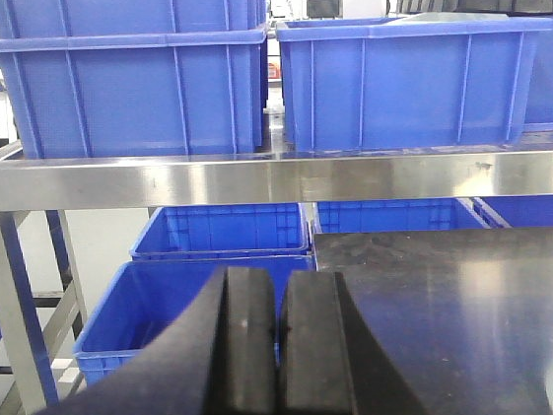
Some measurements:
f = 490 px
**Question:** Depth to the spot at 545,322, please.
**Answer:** around 45.9 cm

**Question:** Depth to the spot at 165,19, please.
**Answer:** around 61.2 cm

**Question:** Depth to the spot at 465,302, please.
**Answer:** around 49.3 cm

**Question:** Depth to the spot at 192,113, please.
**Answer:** around 65.7 cm

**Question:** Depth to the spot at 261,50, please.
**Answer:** around 68.9 cm

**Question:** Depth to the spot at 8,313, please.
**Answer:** around 69.9 cm

